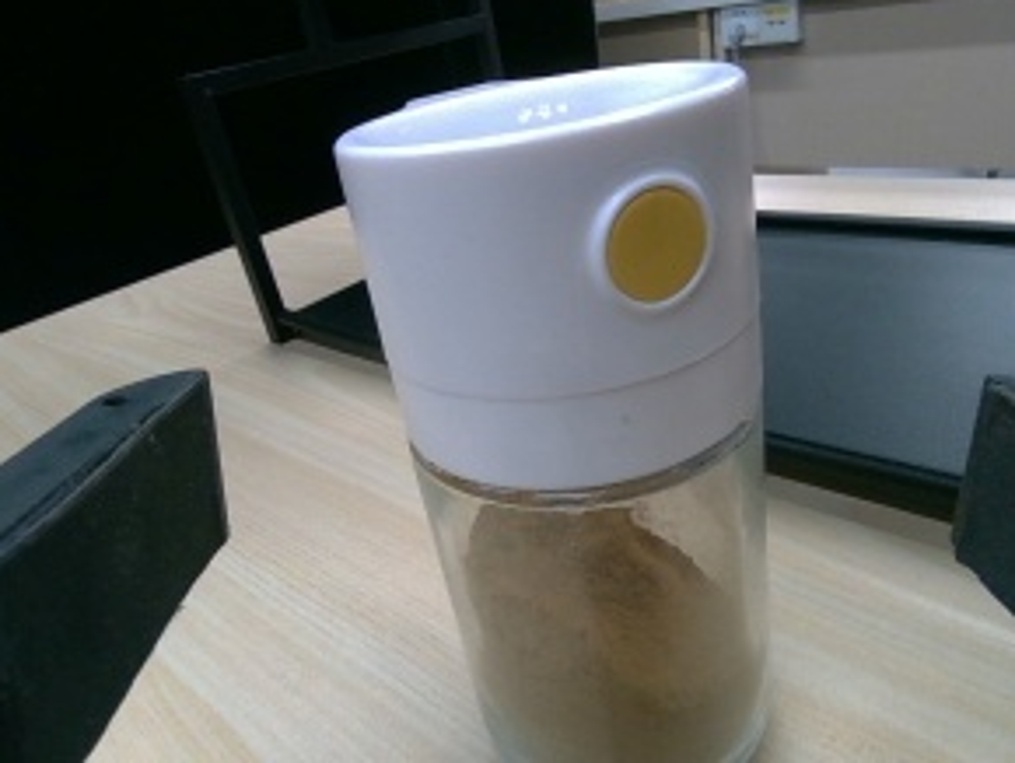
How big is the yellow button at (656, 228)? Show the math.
Physical span ≈ 1.6 cm
Edge pixels: (656, 187), (656, 302)
Span in pixels = 302 − 187 = 115 px
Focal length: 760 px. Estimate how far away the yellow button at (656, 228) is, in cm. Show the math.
Distance = focal length × physical span / span in pixels = 760 × 1.6 / 115 = 10.6 cm
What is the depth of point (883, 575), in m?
0.203
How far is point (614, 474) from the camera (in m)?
0.118
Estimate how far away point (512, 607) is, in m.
0.135
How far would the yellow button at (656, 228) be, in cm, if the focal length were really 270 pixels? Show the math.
Distance = focal length × physical span / span in pixels = 270 × 1.6 / 115 = 3.8 cm
